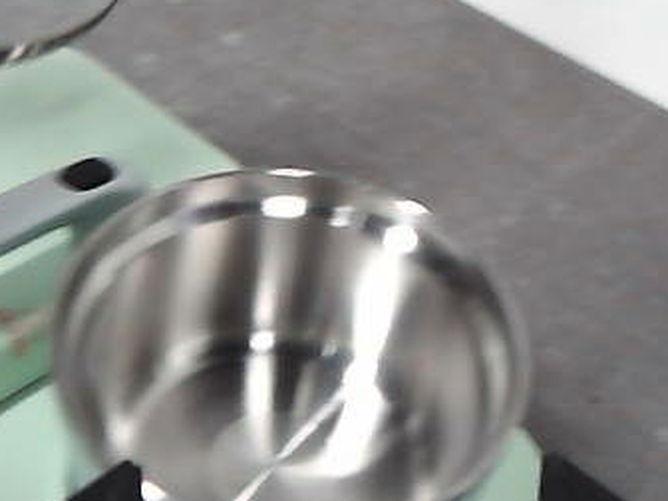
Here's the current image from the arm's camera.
**Question:** Work out how far the spot at pixel (72, 348) is from the camera's viewpoint. (Unit: cm) Answer in a sentence.
**Answer:** I'd say 29.5 centimetres.

**Question:** Work out how far the spot at pixel (368, 496) is from the camera's viewpoint. (Unit: cm) Answer in a sentence.
**Answer:** I'd say 34.7 centimetres.

**Question:** Work out how far the spot at pixel (295, 269) is from the camera's viewpoint. (Unit: cm) Answer in a sentence.
**Answer:** I'd say 36.3 centimetres.

**Question:** Work out how far the spot at pixel (350, 62) is from the camera's viewpoint. (Unit: cm) Answer in a sentence.
**Answer:** I'd say 68.6 centimetres.

**Question:** Work out how far the spot at pixel (382, 386) is from the camera's viewpoint. (Unit: cm) Answer in a sentence.
**Answer:** I'd say 36.0 centimetres.

**Question:** Work out how far the spot at pixel (416, 354) is from the camera's viewpoint. (Unit: cm) Answer in a sentence.
**Answer:** I'd say 34.7 centimetres.

